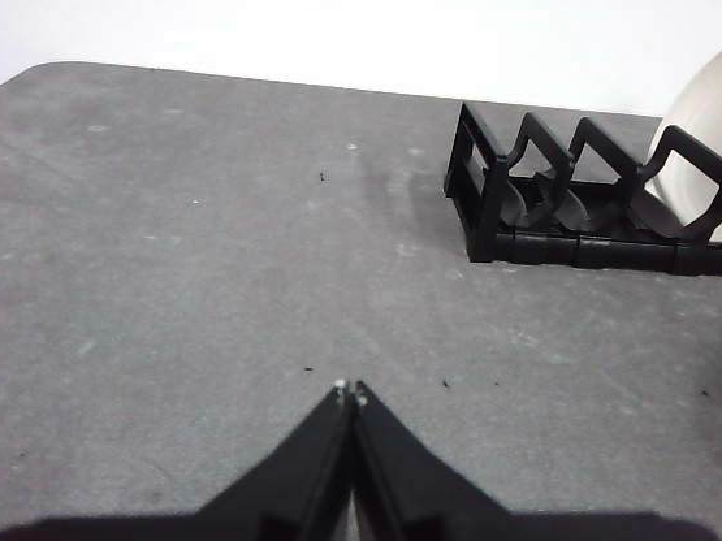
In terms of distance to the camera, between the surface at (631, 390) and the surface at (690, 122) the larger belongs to the surface at (690, 122).
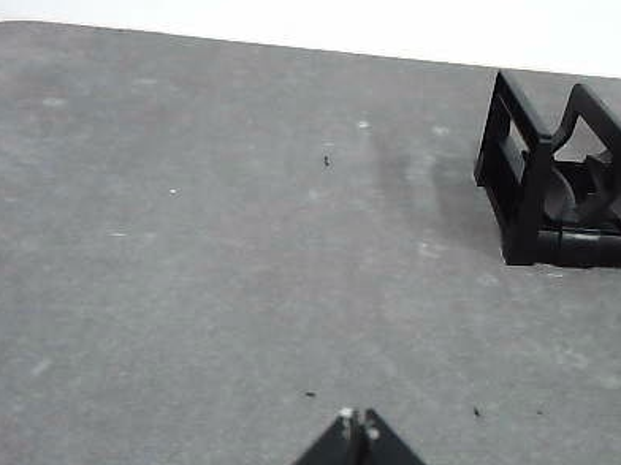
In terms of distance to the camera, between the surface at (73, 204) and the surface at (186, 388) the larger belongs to the surface at (73, 204).
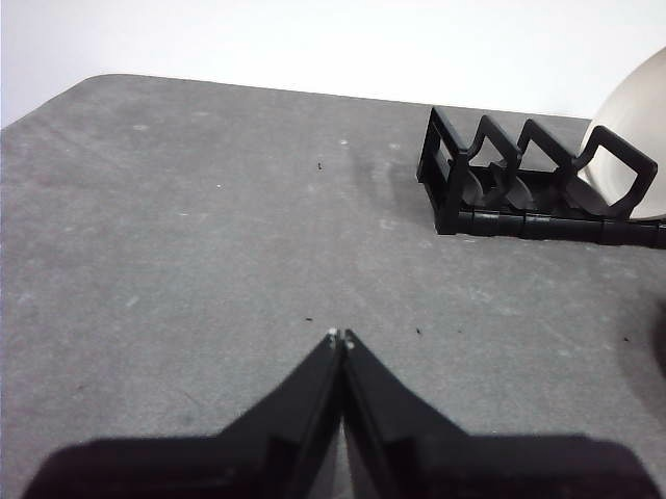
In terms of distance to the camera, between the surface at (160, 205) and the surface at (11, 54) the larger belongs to the surface at (11, 54).
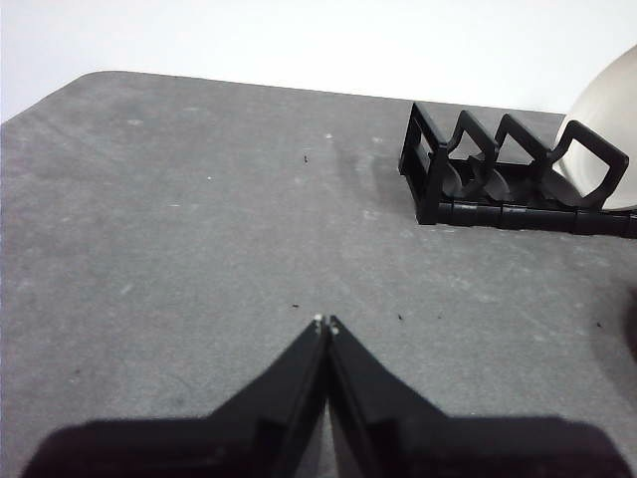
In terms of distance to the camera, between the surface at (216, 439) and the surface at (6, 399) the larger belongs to the surface at (6, 399).
